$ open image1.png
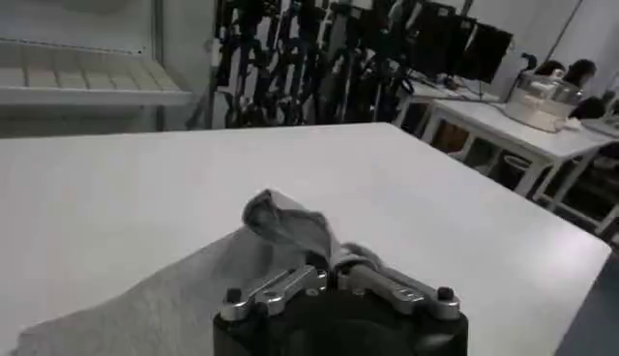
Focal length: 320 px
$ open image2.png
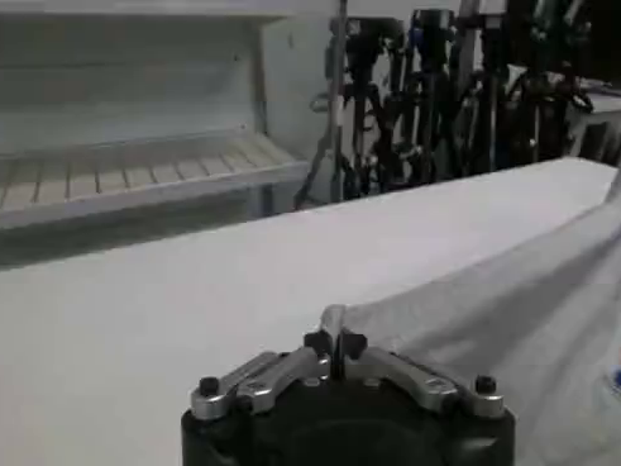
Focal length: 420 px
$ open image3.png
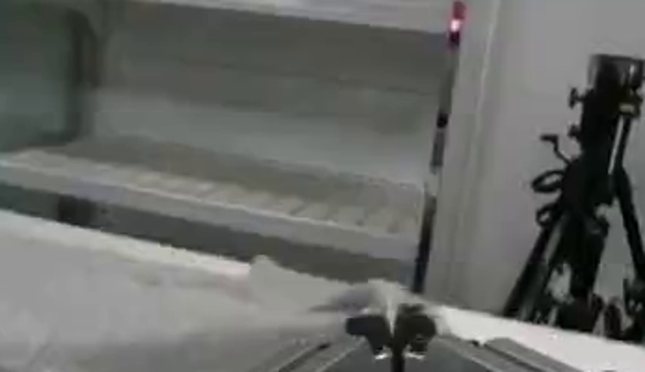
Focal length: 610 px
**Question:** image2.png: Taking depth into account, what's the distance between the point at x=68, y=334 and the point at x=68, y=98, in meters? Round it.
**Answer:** Approximately 0.9 m

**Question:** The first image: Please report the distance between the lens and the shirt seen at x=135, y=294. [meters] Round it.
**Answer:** Approximately 0.3 m

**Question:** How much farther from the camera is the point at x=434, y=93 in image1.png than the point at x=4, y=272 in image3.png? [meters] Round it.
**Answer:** 1.2 m

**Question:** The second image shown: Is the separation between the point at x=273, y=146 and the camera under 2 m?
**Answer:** Yes

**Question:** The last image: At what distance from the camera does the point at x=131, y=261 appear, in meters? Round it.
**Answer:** Approximately 0.6 m

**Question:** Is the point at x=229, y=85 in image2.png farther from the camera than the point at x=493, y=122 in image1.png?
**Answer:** No

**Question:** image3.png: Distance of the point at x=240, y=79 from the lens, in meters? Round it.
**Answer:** Approximately 1.4 m

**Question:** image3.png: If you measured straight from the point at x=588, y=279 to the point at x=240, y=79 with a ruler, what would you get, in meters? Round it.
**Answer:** Approximately 0.9 m

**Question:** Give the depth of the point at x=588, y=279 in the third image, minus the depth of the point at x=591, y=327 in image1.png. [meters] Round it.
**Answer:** -0.6 m

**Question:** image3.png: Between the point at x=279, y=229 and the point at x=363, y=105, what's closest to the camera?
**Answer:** The point at x=279, y=229

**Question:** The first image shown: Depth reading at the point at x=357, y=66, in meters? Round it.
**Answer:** Approximately 1.5 m

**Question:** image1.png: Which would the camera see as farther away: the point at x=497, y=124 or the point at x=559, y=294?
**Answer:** The point at x=497, y=124

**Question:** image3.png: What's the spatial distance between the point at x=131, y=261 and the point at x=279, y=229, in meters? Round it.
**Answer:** Approximately 0.4 m

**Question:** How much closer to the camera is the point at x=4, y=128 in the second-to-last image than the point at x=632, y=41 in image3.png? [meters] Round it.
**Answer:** 0.3 m

